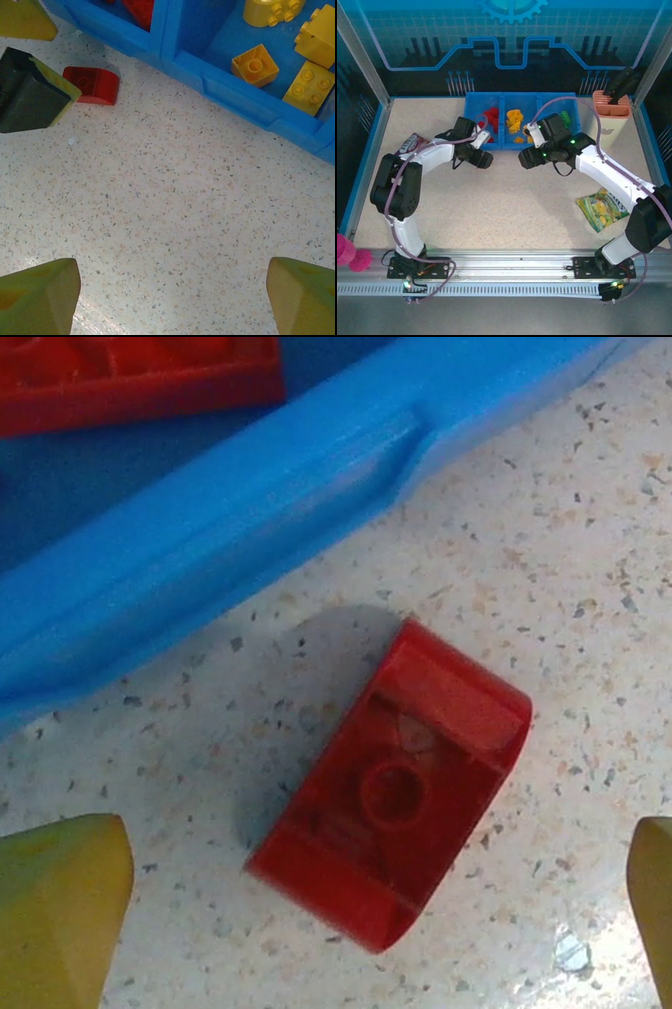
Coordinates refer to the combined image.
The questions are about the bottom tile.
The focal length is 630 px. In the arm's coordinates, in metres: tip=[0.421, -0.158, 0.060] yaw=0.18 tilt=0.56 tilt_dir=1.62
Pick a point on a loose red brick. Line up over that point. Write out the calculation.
Loose red brick: pixel (391, 781)
Spot straight below the gripper: (366, 812)
Error right in the image ~ 0.005 m
Error up in the image ~ 0.005 m
Image right, in the arm's axes = (cos(yaw), sin(yaw)) = (cos(0.18), sin(0.18)) = (0.984, 0.179)
Image up, in the arm's axes = (-sin(yaw), cos(yaw)) = (-0.179, 0.984)
Move = error right * image right + error up * image up = 0.005 * (0.984, 0.179) + 0.005 * (-0.179, 0.984) = (0.004, 0.006) m
Goal = tip + move = (0.421, -0.158) + (0.004, 0.006) = (0.425, -0.152) m
Length of the move = sqrt(0.004**2 + 0.006**2) = 0.007 m
Lined up to begin with (within 0.02 m)? 0.007 < 0.02, so yes
